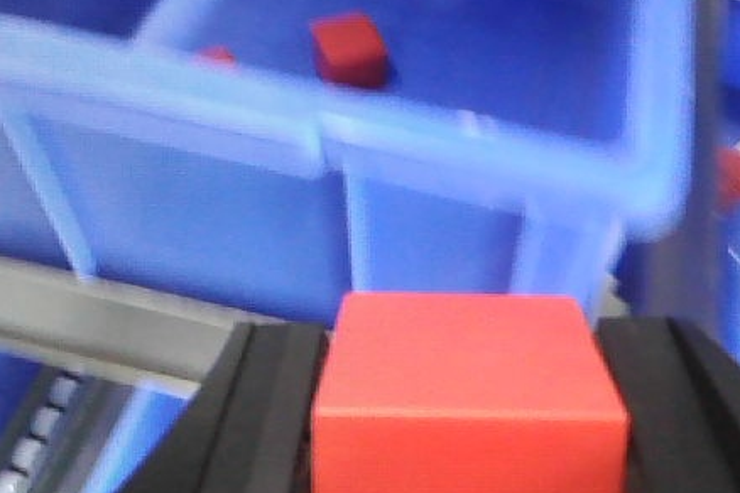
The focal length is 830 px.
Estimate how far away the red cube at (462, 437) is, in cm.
8.9
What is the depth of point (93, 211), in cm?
37.3
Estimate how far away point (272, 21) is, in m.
0.57
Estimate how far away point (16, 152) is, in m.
0.35
